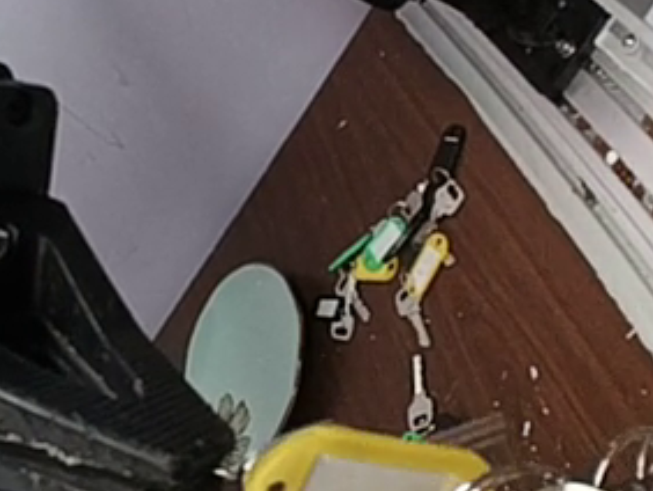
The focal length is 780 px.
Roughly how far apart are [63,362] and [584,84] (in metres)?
0.416

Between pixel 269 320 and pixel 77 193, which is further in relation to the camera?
pixel 77 193

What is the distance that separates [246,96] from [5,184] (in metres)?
0.634

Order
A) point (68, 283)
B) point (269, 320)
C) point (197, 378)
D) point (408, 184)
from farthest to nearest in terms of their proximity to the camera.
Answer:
point (197, 378) > point (269, 320) > point (408, 184) > point (68, 283)

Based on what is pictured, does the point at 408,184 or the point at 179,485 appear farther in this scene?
the point at 408,184

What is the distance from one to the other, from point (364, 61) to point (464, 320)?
28.6 cm

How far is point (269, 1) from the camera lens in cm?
70.6

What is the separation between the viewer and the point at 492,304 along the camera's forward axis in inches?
19.48

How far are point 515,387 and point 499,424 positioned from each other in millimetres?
24

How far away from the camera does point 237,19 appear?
71.1 cm

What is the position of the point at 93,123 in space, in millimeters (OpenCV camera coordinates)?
(-232, -121, 746)

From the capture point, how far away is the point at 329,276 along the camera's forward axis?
651 millimetres

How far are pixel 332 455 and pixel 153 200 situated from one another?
29.56 inches

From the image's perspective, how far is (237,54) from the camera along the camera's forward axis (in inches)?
28.92

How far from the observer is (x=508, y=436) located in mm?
452

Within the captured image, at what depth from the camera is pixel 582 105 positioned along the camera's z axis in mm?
469

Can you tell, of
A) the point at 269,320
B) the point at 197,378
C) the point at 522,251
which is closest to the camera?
the point at 522,251

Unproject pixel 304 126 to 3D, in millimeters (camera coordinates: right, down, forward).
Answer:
(-21, -116, 752)

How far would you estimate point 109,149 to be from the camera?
77.0 centimetres

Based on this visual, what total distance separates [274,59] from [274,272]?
8.55 inches

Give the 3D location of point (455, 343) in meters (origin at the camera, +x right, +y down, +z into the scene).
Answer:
(0.086, 0.065, 0.512)

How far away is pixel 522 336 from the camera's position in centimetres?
46.7

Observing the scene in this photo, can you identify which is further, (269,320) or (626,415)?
(269,320)
